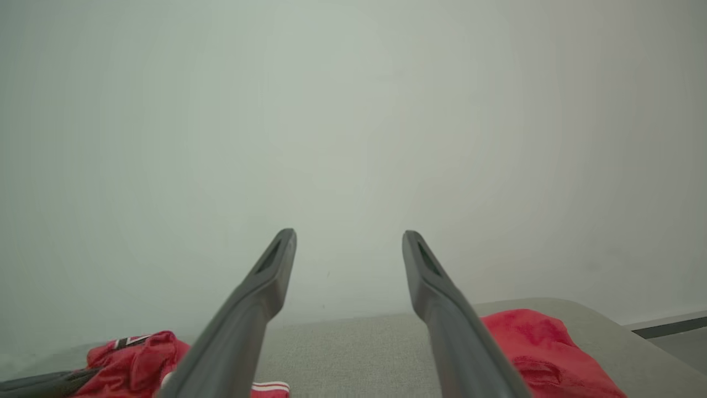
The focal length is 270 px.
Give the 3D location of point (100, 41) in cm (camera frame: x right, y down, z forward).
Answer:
(-65.9, -41.7, 66.9)

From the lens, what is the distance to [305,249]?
0.733 m

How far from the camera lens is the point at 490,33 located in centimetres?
64.9

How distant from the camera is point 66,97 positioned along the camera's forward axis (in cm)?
69.3

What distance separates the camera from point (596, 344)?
0.346m

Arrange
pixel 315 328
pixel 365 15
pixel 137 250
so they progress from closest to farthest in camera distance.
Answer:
pixel 315 328
pixel 365 15
pixel 137 250

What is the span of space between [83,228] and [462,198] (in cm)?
106.1

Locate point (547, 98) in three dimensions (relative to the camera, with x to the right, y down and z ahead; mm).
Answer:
(490, -257, 666)

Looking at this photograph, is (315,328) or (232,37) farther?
(232,37)

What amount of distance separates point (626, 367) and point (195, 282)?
88.8cm

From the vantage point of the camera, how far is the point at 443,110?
67.9 centimetres

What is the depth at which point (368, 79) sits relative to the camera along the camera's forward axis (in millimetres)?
673

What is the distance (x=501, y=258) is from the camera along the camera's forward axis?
722mm

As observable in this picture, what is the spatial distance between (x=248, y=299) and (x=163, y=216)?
821mm

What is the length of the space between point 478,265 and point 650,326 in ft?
1.803

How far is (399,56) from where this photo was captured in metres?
0.663

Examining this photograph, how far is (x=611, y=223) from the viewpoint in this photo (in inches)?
27.51

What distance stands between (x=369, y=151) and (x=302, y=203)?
223mm

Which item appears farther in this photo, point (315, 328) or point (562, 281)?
point (562, 281)

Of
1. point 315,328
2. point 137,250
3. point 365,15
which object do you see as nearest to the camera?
point 315,328

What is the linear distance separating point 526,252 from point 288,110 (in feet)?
2.390

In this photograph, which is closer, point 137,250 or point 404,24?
point 404,24

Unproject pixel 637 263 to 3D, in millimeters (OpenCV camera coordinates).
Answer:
(790, 176, 713)
